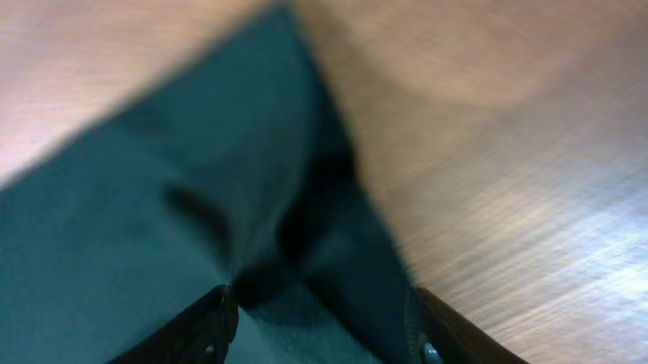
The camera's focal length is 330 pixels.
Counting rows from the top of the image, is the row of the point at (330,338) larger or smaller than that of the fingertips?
larger

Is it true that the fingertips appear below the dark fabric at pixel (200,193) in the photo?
yes

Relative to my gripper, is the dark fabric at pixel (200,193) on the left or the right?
left

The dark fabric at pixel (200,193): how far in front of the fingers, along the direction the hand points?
108mm

